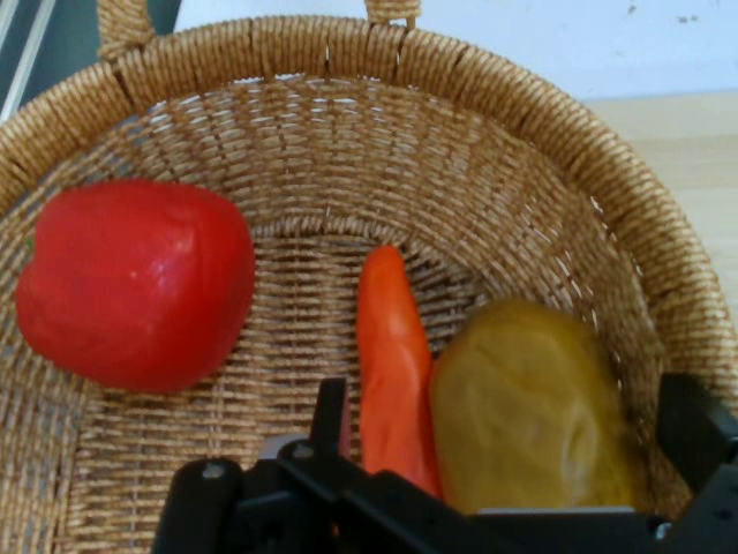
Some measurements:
Input: i need the depth for the surface at (466, 477)
(in cm)
Output: around 19.5 cm
Input: Tell me the distance from the camera to the surface at (672, 442). (in cm)
Output: around 16.4 cm
Input: Which is nearer to the camera, would you say: the surface at (216, 330) or the surface at (299, 477)?
Output: the surface at (299, 477)
Input: From where this photo was taken, how far away is the surface at (692, 257) (cm)?
Output: around 19.4 cm
Input: Estimate the distance from the camera to the surface at (599, 72). (in cm)
Output: around 31.3 cm
